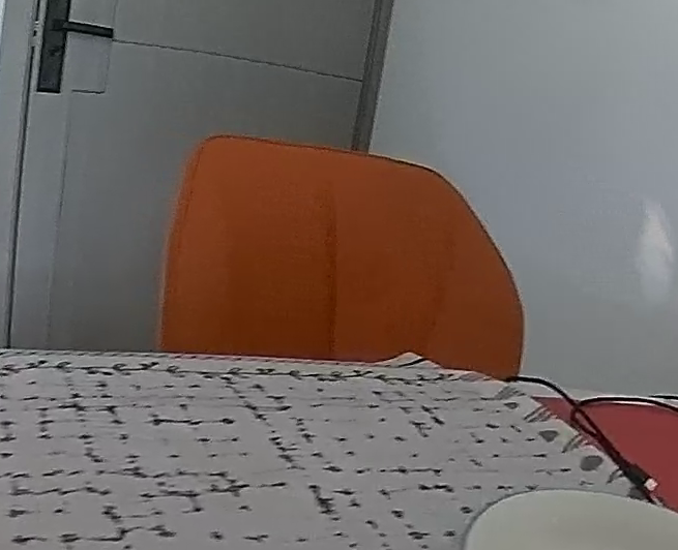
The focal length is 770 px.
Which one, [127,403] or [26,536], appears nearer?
[26,536]

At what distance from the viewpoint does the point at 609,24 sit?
1191mm

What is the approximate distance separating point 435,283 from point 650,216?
41.0 centimetres

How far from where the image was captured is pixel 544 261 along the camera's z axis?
1.31 metres

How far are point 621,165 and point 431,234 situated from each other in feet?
1.40

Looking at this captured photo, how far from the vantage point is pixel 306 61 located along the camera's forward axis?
178.1 centimetres

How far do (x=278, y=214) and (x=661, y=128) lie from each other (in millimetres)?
636

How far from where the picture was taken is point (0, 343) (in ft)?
5.29

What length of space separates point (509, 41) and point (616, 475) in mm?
1116

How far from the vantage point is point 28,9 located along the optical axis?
1473mm

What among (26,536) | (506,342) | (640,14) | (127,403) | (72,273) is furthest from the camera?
(72,273)

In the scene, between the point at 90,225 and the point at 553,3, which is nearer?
the point at 553,3

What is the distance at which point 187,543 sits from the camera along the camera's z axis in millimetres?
312

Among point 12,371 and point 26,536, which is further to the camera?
point 12,371

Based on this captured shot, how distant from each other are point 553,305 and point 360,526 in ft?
3.23

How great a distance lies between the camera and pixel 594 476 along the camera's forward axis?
487 millimetres

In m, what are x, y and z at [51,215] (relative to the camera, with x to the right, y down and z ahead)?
(-0.619, -0.146, 1.607)

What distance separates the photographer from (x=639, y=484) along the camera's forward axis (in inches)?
19.97

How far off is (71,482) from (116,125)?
55.04 inches

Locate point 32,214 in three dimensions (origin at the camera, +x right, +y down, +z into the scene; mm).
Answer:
(-655, -150, 1585)

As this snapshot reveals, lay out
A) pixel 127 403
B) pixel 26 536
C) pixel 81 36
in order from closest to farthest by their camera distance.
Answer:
pixel 26 536 < pixel 127 403 < pixel 81 36

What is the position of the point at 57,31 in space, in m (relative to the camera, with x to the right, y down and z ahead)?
(-0.566, -0.544, 1.514)

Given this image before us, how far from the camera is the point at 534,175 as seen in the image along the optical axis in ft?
4.43
